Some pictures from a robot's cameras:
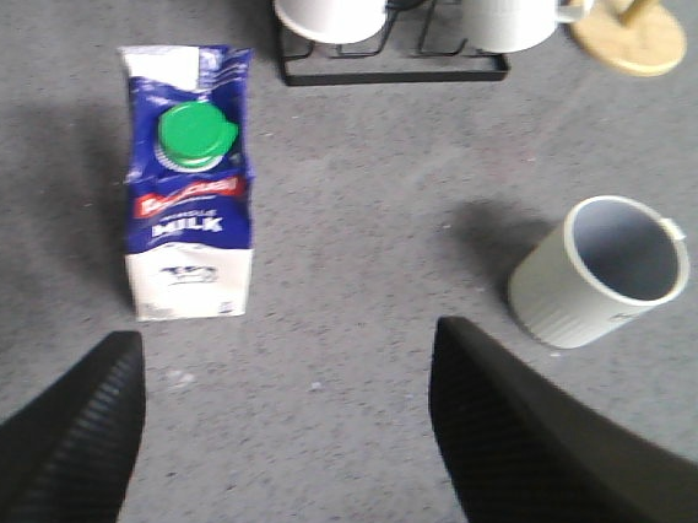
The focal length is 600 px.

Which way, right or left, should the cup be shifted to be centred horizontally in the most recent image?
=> left
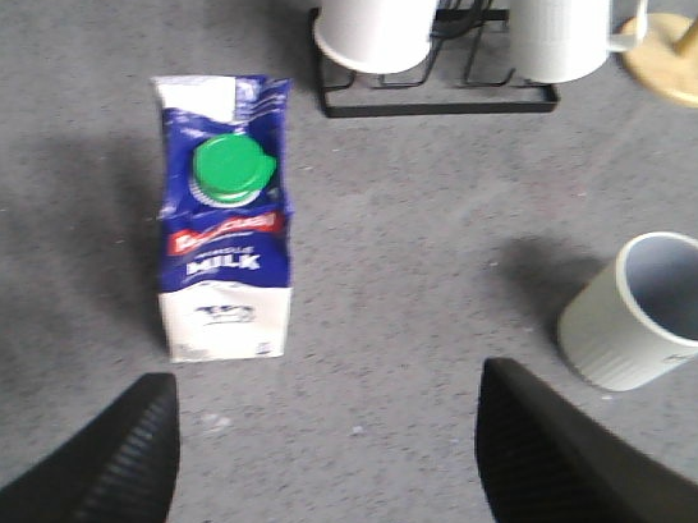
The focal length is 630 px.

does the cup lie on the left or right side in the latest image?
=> right
